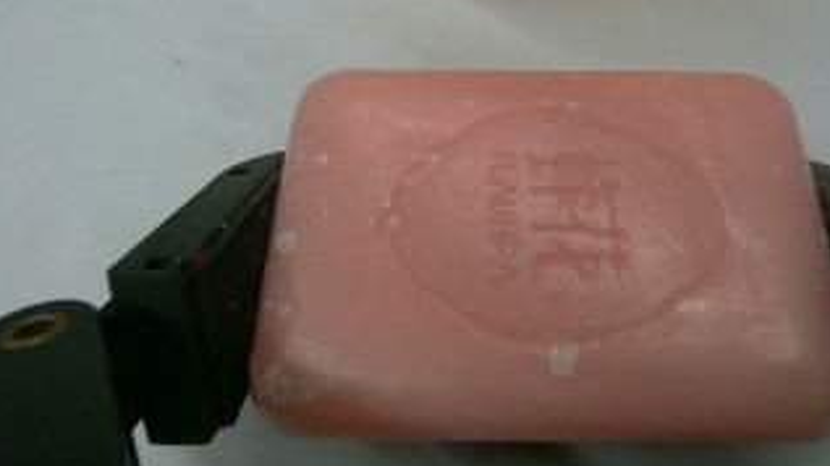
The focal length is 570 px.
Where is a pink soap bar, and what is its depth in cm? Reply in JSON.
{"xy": [551, 270], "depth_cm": 7.0}
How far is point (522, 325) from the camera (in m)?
0.067
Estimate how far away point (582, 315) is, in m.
0.068
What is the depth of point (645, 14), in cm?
12.8
